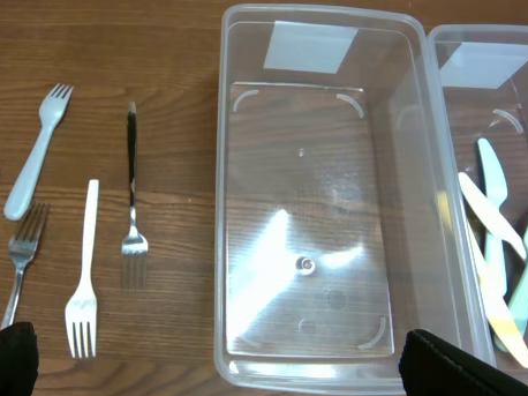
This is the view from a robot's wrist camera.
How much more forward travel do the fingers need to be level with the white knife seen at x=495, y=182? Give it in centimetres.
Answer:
It's 29.7 centimetres.
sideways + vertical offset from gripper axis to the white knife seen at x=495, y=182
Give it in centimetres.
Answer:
Move the gripper 29.1 centimetres to the right and 7.7 centimetres down.
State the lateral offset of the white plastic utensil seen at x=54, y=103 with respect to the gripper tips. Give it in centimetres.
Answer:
Something like 17.8 centimetres to the left.
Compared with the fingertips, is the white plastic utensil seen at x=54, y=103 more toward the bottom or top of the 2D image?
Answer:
The white plastic utensil seen at x=54, y=103 is closer to the top edge than the fingertips.
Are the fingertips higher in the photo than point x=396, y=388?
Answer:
Yes.
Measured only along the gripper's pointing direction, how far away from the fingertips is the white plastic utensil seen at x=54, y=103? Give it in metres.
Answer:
Roughly 0.334 metres.
